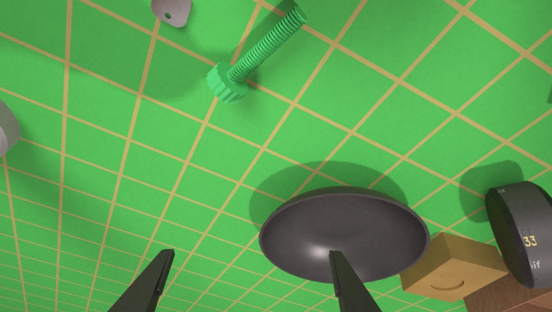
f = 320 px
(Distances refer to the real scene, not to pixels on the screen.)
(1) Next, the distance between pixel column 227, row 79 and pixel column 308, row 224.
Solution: 20.0 centimeters
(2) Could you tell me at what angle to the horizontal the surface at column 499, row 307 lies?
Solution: 90 deg
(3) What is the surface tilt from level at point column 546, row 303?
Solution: 1 deg
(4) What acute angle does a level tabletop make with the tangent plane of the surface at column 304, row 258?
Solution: 45 deg
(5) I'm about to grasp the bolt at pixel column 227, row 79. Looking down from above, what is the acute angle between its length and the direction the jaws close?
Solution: 46 deg
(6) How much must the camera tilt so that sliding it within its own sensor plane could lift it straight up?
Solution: 46 deg
